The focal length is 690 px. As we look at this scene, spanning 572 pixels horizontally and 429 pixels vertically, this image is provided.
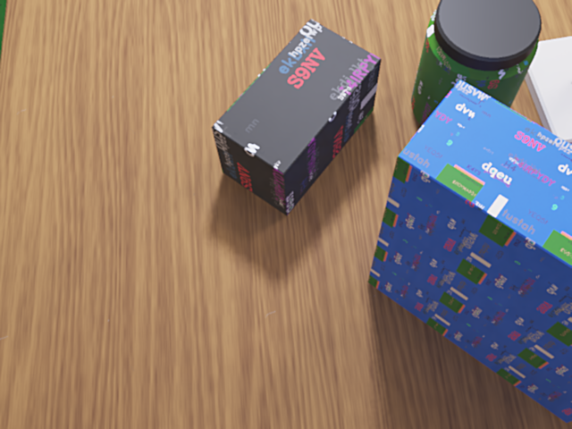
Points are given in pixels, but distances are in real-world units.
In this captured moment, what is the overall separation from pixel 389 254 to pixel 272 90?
0.159 meters

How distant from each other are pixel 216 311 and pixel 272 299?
44mm

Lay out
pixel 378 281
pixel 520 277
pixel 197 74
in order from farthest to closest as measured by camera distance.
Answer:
pixel 197 74 → pixel 378 281 → pixel 520 277

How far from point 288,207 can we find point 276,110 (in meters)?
0.081

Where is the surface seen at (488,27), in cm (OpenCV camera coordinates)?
(14.5, -13.4, 49.2)

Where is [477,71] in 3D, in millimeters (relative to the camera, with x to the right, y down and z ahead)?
(138, -103, 496)

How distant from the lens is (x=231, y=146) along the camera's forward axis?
0.521 meters

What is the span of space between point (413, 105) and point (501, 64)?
0.113 meters

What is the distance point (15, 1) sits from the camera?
66.8 cm

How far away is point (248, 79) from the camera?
2.040ft

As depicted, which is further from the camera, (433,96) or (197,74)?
(197,74)

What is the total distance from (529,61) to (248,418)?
1.084 feet

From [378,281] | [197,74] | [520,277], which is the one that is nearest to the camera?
[520,277]

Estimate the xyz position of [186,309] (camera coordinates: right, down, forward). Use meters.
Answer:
(-0.077, 0.074, 0.535)

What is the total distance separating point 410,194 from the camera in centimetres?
37.8

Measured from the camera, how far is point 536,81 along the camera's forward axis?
0.593 m

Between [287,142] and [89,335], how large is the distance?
8.33 inches

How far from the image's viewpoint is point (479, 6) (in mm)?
500

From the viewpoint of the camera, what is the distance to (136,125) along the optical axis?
605 mm

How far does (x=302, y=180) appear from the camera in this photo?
545 mm

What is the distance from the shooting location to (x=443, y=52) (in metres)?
0.504

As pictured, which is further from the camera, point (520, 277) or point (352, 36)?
point (352, 36)

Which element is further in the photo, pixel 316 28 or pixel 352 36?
pixel 352 36
